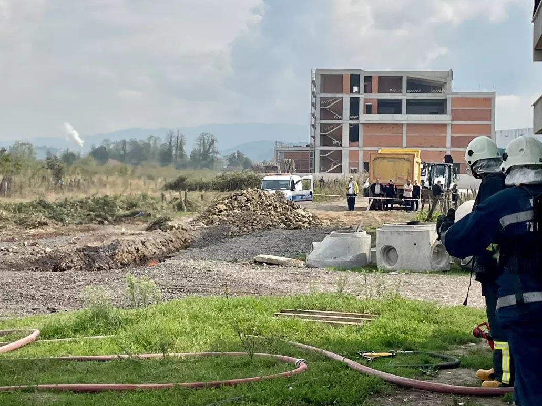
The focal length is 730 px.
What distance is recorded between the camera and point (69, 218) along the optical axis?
3177 centimetres

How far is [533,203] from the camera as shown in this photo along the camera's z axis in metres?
4.34

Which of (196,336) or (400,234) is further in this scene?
(400,234)

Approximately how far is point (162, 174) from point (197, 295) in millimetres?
15827

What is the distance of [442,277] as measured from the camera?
50.9 feet

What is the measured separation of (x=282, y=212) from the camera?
2986cm

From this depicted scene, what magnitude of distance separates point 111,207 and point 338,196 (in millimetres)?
19204

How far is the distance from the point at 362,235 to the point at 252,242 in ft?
21.6

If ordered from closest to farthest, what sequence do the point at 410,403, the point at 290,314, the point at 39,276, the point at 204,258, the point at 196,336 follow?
the point at 410,403 → the point at 196,336 → the point at 290,314 → the point at 39,276 → the point at 204,258

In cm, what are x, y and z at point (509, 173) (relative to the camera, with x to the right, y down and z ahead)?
(153, -19, 469)

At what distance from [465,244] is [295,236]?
20.8 metres

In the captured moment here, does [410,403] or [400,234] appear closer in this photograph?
[410,403]

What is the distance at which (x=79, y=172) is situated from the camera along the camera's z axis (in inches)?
1256

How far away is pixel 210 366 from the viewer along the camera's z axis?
698cm

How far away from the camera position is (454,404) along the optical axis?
5.73 m

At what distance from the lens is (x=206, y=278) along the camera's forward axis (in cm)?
1477

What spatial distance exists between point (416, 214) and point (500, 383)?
24.1 metres

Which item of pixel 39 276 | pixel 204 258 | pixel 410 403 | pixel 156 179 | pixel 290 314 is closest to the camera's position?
pixel 410 403

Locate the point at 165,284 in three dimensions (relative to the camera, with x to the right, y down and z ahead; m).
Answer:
(-2.00, 1.56, 13.83)

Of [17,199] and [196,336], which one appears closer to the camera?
[196,336]

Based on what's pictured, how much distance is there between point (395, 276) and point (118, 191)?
18488 millimetres

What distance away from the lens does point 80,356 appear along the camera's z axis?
24.6 feet

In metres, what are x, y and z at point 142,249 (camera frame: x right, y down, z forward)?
(-3.55, 1.30, 20.17)
